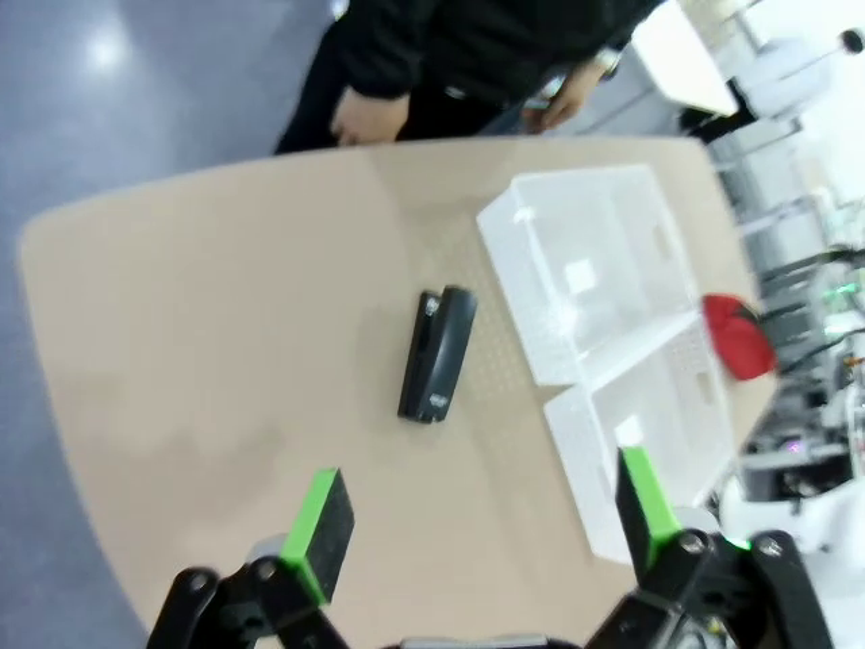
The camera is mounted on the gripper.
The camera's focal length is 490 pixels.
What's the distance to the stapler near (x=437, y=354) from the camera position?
~40.0 cm
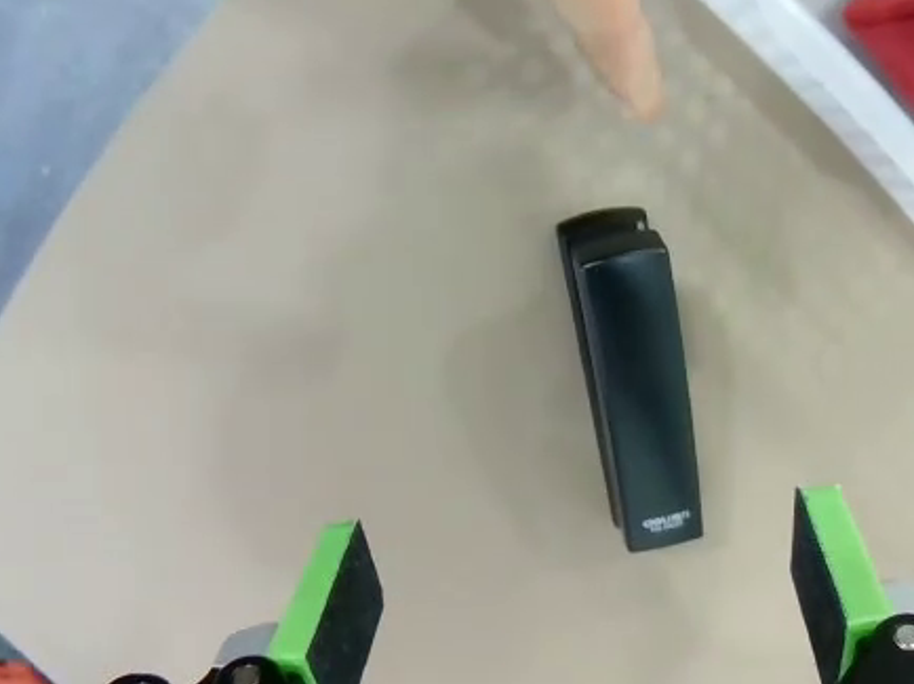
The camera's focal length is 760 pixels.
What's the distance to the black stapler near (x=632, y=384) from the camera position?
~23.1 cm
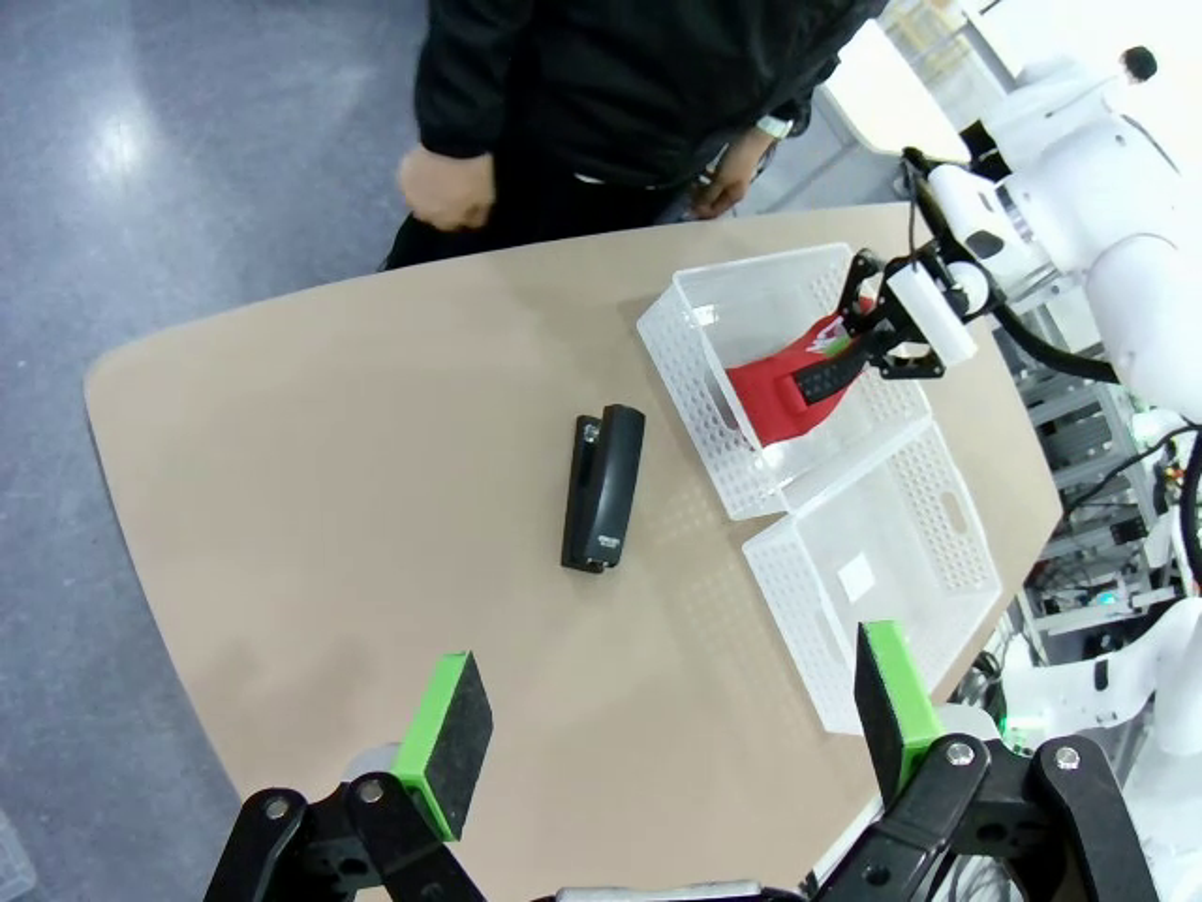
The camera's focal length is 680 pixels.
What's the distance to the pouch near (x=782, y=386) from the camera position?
~51.8 cm
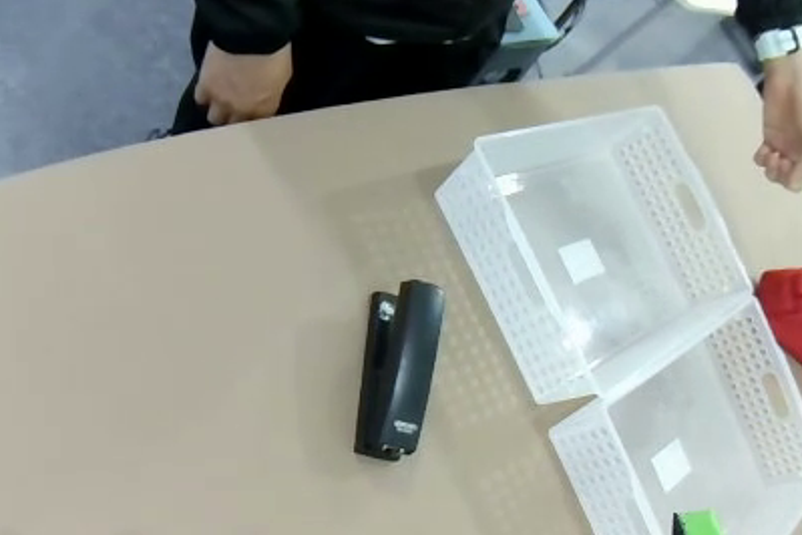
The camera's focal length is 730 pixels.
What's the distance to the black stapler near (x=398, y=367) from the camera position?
~46.1 cm
